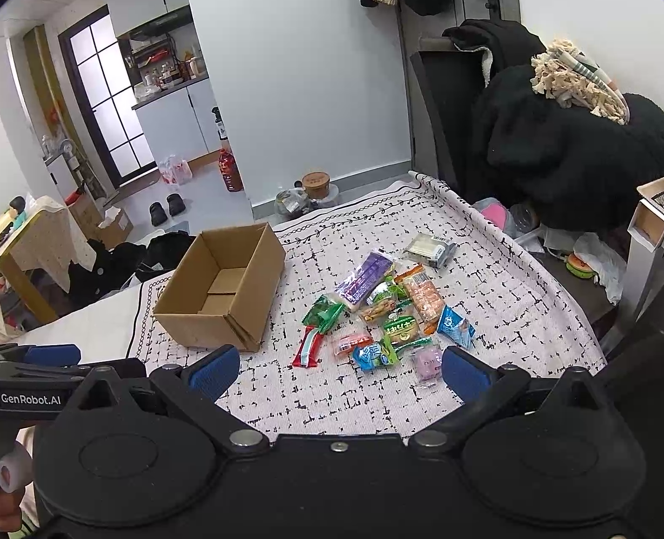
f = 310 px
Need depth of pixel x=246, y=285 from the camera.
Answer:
The depth is 0.442 meters.
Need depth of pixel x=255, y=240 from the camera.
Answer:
The depth is 0.557 meters.
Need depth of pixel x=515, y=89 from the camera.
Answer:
The depth is 0.427 meters.
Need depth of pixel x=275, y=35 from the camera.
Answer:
The depth is 1.098 meters.
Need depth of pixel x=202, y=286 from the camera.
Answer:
The depth is 0.565 meters.
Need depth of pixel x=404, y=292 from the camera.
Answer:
The depth is 0.469 meters.
